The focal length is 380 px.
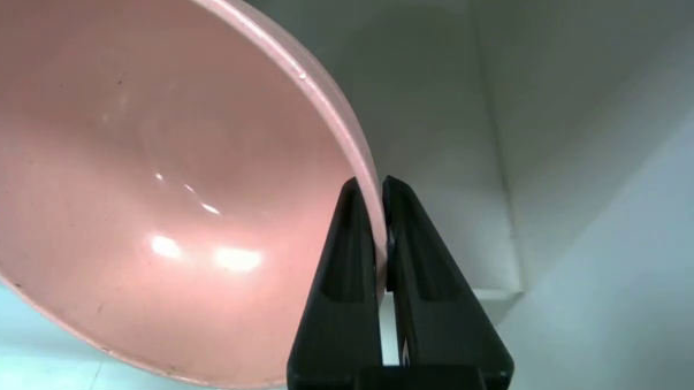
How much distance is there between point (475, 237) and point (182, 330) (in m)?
0.187

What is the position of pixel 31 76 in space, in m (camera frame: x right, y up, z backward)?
(-0.106, 0.040, -0.126)

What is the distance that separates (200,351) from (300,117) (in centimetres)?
10.0

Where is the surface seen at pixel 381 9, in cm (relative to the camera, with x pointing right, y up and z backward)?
(3.7, 19.9, -40.2)

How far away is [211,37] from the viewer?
0.116 meters

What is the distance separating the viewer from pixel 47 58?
12.4cm

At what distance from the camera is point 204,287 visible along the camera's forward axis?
0.161 meters

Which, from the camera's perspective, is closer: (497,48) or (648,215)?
(648,215)

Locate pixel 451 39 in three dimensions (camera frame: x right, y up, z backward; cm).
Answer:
(10.2, 15.2, -36.4)

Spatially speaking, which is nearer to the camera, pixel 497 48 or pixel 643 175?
pixel 643 175

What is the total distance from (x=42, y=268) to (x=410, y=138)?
0.245m

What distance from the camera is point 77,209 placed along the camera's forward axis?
0.491 ft

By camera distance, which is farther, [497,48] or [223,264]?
[497,48]

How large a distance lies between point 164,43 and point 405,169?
200 mm

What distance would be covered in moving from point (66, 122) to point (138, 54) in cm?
4.3

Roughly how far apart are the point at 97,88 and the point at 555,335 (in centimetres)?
24.4

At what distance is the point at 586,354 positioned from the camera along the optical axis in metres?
0.173

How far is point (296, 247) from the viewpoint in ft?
0.492

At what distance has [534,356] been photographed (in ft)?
0.747

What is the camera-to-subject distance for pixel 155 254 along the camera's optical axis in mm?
162

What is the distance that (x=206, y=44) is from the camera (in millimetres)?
119
